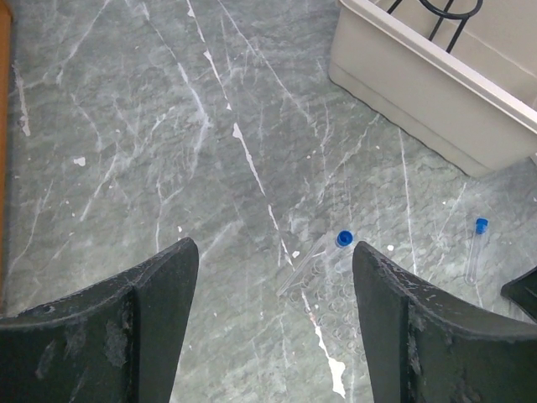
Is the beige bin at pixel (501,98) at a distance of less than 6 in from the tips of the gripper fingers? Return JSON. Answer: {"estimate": false}
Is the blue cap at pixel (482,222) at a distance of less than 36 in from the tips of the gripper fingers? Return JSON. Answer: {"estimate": true}
